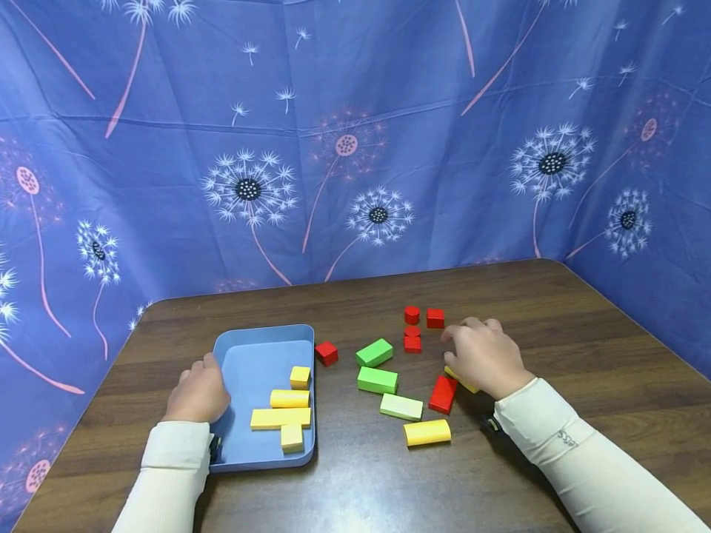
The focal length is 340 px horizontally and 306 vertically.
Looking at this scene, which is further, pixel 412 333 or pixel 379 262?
pixel 379 262

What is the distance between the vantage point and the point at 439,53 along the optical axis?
1.909ft

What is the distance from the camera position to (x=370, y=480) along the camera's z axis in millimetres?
454

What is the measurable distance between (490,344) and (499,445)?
159 millimetres

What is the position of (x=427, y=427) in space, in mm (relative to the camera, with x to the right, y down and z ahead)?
(99, 249, 487)

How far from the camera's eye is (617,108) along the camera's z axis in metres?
0.72

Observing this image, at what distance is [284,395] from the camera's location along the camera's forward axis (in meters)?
0.54

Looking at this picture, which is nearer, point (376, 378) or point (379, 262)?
point (376, 378)

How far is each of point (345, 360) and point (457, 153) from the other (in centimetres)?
50.4

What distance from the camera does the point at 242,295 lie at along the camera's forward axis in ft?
2.72

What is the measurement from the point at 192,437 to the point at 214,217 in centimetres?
45.2

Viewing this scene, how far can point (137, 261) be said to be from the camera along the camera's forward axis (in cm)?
72.1

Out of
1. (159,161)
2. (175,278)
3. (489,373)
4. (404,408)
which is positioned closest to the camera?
(489,373)

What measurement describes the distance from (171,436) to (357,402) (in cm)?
27.7

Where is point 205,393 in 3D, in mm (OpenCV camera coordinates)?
(-211, 198, 468)

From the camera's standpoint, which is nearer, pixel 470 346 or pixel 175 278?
pixel 470 346

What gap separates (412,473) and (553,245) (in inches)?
27.91

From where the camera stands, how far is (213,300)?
81.9cm

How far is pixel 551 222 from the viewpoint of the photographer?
856mm

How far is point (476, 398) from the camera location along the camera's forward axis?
1.834 feet

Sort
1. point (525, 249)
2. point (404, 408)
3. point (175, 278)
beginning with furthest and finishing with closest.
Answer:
point (525, 249), point (175, 278), point (404, 408)

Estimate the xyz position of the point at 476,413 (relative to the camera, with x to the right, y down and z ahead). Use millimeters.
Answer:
(182, 247, 535)

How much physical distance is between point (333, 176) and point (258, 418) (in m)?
0.49
